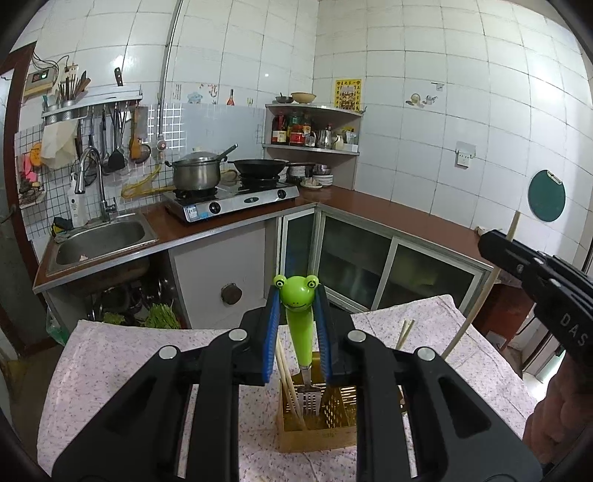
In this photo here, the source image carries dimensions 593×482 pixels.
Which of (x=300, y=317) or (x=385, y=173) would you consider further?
(x=385, y=173)

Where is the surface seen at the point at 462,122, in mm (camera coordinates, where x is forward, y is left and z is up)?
(1092, -1121, 769)

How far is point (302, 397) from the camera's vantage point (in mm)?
271

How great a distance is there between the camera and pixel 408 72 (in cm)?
121.3

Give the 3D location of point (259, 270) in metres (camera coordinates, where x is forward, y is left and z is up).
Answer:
(1.333, 0.217, -0.201)

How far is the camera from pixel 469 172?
1171 mm

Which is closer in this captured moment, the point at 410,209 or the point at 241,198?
the point at 241,198

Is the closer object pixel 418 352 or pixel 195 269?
pixel 418 352

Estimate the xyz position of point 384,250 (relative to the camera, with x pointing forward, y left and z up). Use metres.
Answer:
(1.199, -0.485, -0.076)

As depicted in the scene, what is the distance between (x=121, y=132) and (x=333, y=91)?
1656 millimetres

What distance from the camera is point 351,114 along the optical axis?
155.1 cm

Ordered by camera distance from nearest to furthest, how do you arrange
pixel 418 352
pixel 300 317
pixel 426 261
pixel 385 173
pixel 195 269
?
pixel 418 352
pixel 300 317
pixel 195 269
pixel 426 261
pixel 385 173

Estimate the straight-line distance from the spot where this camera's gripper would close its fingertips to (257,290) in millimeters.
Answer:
1305

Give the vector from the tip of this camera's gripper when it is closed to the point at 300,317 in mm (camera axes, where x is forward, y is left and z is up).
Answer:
(-14, -2, -8)

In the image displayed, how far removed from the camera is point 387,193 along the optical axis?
1650mm

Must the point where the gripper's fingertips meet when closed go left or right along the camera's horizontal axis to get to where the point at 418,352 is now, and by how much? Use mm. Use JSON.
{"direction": "right", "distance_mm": 43}

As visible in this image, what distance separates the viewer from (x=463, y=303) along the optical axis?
0.897 m

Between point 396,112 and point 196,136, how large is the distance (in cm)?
140.5

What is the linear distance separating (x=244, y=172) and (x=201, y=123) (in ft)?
1.502

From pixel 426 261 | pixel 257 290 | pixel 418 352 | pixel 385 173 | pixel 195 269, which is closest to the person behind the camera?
pixel 418 352

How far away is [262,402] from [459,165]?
1657 millimetres

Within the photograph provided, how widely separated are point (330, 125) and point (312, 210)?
82.4 centimetres

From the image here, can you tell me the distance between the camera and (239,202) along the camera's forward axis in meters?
1.060

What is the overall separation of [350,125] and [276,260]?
121.3 centimetres

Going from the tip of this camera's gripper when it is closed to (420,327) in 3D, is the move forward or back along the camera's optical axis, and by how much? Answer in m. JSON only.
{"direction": "forward", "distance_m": 0.353}

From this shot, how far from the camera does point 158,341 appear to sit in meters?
0.380

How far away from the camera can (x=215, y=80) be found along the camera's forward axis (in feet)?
3.816
